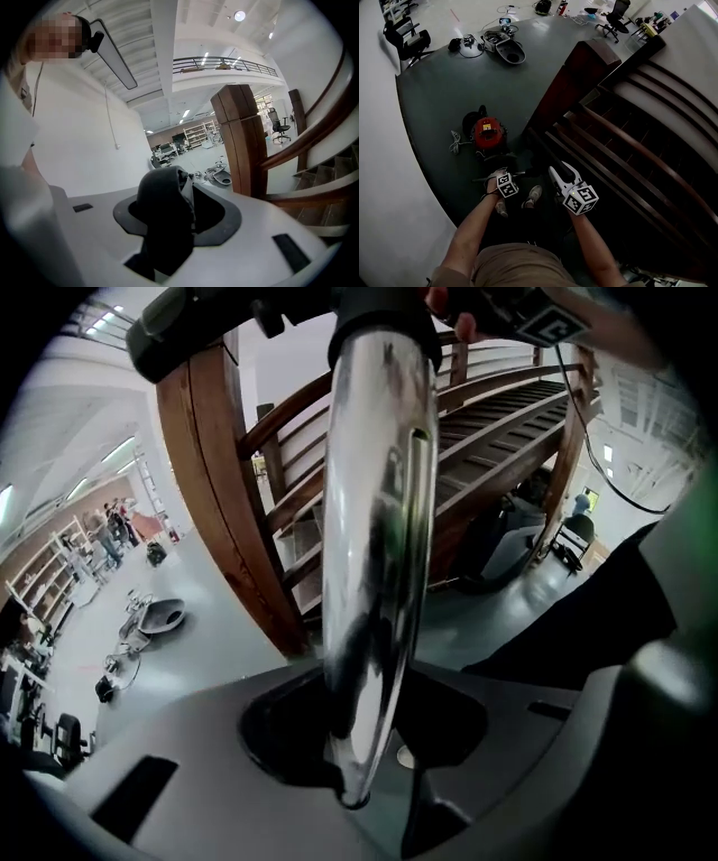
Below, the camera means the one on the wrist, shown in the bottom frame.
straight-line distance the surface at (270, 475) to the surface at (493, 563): 81.1 inches.
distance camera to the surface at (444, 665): 36.4 inches.
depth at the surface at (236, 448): 10.5 inches.
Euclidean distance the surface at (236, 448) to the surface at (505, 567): 64.3 inches.
